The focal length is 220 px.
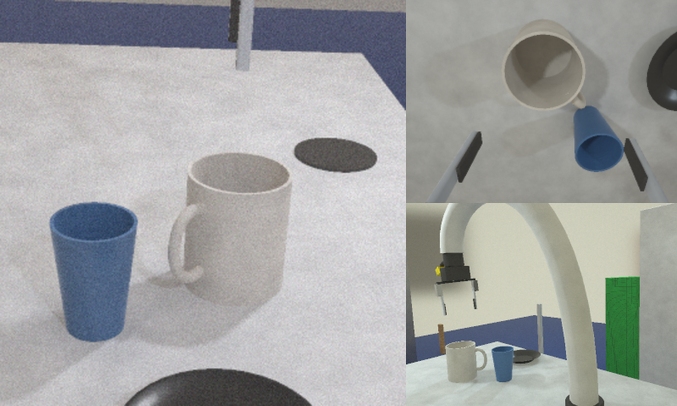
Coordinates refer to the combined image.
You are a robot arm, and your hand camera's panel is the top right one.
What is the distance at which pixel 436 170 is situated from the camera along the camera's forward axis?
1.438 ft

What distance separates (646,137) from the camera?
39.9cm

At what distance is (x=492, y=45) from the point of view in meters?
0.326

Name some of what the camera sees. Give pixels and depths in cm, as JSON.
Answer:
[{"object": "cup", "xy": [598, 146], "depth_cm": 34.5}, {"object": "mug", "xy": [544, 68], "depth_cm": 33.6}]

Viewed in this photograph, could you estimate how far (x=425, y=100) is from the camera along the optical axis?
369mm

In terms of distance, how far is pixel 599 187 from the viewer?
1.503 feet

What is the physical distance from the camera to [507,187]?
45.8 cm

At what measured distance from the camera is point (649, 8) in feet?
0.977
